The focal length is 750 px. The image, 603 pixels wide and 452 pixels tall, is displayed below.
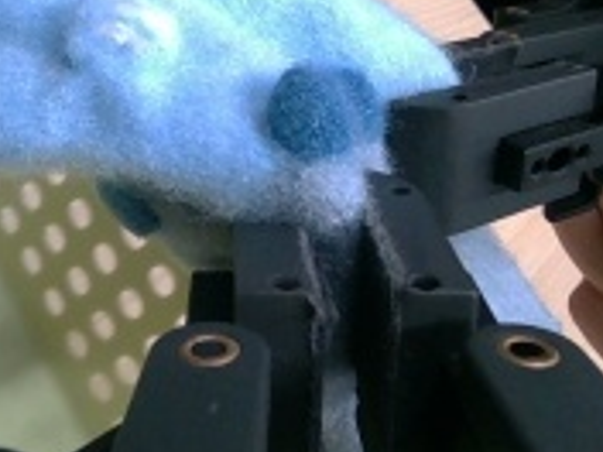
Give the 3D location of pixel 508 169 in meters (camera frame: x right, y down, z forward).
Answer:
(0.031, -0.009, 0.115)

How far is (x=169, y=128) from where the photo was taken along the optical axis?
97 millimetres

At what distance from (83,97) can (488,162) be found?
6.0 cm

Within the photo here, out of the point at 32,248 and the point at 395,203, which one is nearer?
the point at 395,203

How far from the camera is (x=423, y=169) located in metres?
0.107

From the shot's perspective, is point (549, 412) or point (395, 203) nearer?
point (549, 412)

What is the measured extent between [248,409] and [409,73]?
6.8cm

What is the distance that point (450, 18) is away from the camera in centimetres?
60.9

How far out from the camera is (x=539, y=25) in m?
0.170

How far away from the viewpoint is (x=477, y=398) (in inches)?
2.64

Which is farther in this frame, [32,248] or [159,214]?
[32,248]

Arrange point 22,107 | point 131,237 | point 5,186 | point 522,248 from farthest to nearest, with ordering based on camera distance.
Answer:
point 522,248
point 5,186
point 131,237
point 22,107

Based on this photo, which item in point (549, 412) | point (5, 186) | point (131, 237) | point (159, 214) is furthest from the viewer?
point (5, 186)

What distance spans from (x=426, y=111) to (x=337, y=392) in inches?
1.57

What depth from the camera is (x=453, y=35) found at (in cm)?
59.4

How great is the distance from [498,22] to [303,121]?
0.322 feet

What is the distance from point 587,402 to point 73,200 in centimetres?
17.6

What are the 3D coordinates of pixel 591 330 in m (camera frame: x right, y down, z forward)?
(0.079, 0.028, 0.209)

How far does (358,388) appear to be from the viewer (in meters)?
0.097

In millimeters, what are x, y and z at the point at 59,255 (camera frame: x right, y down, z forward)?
(-73, 9, 222)

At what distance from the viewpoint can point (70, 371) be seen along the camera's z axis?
0.234 meters

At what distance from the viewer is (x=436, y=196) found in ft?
0.356
